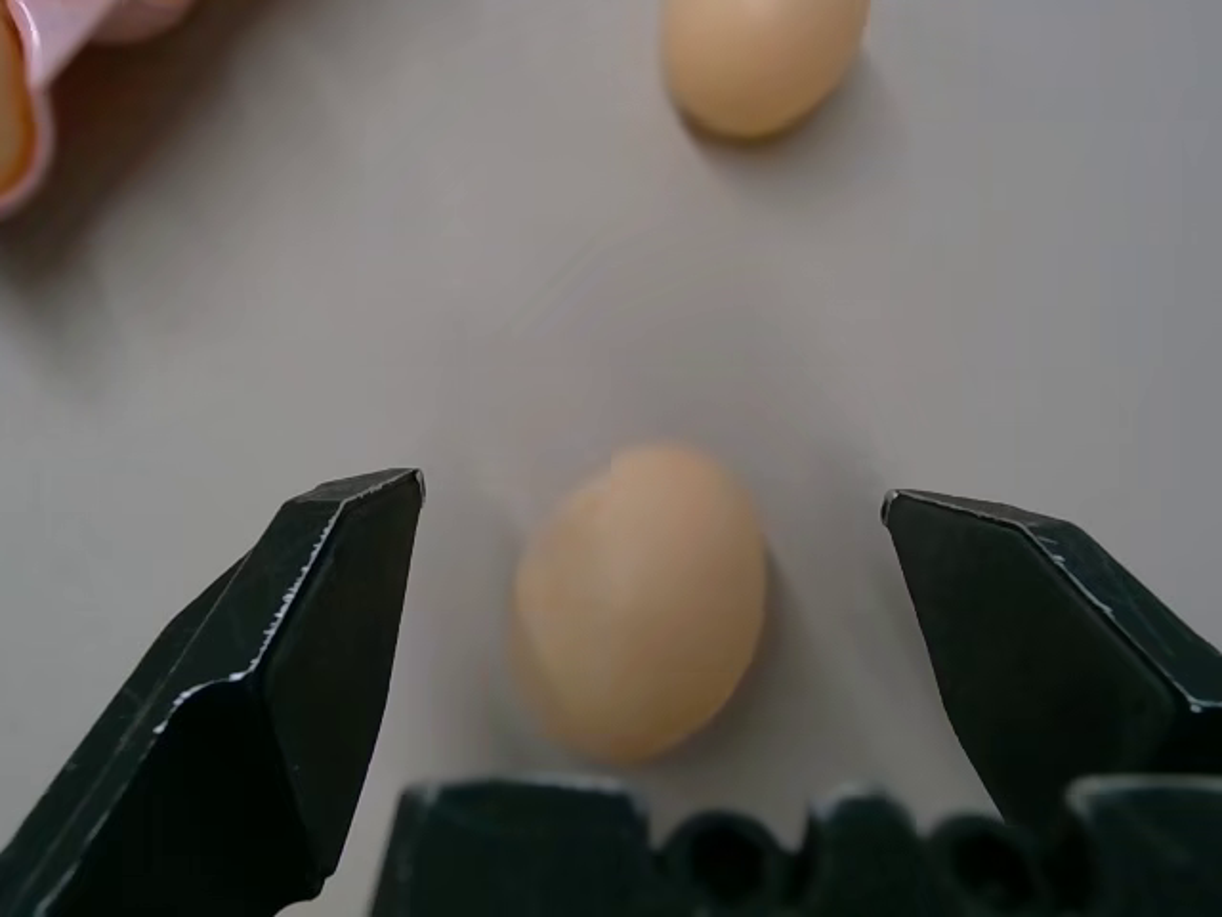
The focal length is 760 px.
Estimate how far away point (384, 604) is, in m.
0.083
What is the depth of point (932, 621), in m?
0.090
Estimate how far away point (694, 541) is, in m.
0.105
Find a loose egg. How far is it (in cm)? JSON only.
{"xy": [640, 598], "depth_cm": 10.0}
